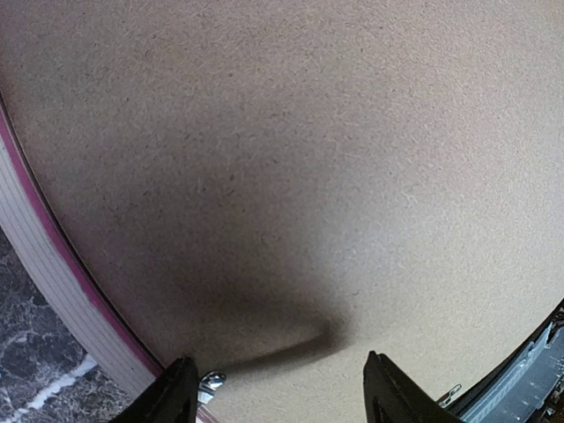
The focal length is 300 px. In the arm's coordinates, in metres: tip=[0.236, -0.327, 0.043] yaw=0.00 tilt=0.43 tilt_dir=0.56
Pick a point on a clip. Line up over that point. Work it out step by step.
Clip: pixel (212, 382)
Going straight down, the gripper lands at: (271, 355)
Gap right in the image ≈ -0.022 m
Gap up in the image ≈ -0.010 m
Image right, in the arm's axes = (cos(yaw), sin(yaw)) = (cos(0.00), sin(0.00)) = (1.000, 0.000)
Image up, in the arm's axes = (-sin(yaw), cos(yaw)) = (0.000, 1.000)
Move = gap right * image right + gap up * image up = -0.022 * (1.000, 0.000) + (-0.010) * (0.000, 1.000) = (-0.022, -0.010) m
New position = tip + move = (0.236, -0.327) + (-0.022, -0.010) = (0.214, -0.337) m
Length of the move = sqrt((-0.022)^2 + (-0.010)^2) = 0.024 m
Lined up before moving (within 0.02 m)? 0.024 >= 0.02, so no
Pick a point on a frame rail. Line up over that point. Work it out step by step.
Frame rail: pixel (53, 265)
Going straight down, the gripper lands at: (271, 355)
Gap right in the image ≈ -0.070 m
Gap up in the image ≈ 0.041 m
Image right, in the arm's axes = (cos(yaw), sin(yaw)) = (cos(0.00), sin(0.00)) = (1.000, 0.000)
Image up, in the arm's axes = (-sin(yaw), cos(yaw)) = (0.000, 1.000)
Move = gap right * image right + gap up * image up = -0.070 * (1.000, 0.000) + 0.041 * (0.000, 1.000) = (-0.070, 0.041) m
New position = tip + move = (0.236, -0.327) + (-0.070, 0.041) = (0.166, -0.286) m
Length of the move = sqrt((-0.070)^2 + 0.041^2) = 0.081 m
Lined up before moving (within 0.02 m)? 0.081 >= 0.02, so no
